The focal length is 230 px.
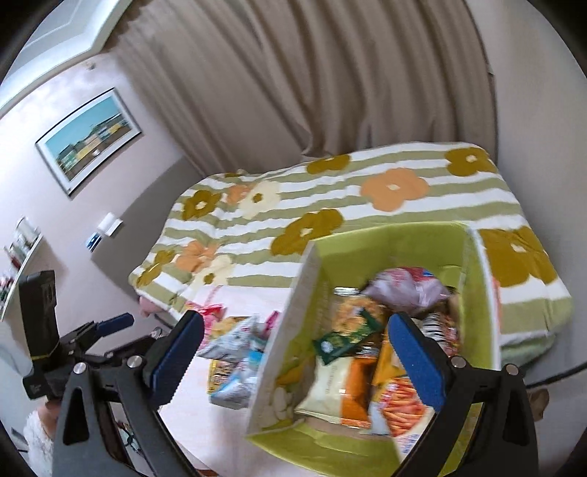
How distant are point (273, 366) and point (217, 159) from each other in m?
1.708

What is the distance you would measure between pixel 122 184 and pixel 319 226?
1.405m

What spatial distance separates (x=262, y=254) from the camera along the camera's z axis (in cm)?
89.3

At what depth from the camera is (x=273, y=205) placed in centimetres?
113.8

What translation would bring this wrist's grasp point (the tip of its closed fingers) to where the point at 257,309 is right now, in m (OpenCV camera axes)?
(-0.081, 0.086, 0.333)

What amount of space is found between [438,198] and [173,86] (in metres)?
1.779

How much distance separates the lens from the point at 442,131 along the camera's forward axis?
0.964m

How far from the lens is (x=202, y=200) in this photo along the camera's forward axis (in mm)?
1388

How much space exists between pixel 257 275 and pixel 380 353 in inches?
23.81

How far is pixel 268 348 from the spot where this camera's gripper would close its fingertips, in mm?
147

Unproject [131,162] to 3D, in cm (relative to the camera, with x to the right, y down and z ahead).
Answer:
(-120.6, -65.3, 124.8)

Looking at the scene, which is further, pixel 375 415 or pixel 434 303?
pixel 434 303

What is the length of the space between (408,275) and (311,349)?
0.554 feet

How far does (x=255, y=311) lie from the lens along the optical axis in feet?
1.517

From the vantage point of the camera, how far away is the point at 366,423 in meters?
0.205

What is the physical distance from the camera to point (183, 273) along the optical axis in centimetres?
96.4

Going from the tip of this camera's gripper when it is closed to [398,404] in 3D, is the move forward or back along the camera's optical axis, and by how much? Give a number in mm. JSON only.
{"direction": "forward", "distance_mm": 55}

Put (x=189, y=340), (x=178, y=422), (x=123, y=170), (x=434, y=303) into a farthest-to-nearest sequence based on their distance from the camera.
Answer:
(x=123, y=170) → (x=178, y=422) → (x=434, y=303) → (x=189, y=340)

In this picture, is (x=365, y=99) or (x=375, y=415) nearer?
(x=375, y=415)

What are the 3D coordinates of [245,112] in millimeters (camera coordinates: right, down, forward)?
(-328, -907, 1261)

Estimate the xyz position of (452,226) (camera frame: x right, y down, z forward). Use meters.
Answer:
(0.210, -0.033, 0.249)

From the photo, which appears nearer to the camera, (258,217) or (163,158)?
(258,217)

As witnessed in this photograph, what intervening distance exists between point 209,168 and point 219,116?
479 millimetres

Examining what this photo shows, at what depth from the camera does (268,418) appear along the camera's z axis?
0.215 meters

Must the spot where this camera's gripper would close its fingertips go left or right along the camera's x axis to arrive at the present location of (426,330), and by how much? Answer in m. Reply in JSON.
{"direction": "right", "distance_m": 0.154}

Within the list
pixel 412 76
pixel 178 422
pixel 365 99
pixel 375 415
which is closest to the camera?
pixel 375 415

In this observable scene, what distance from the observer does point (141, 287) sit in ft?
3.200
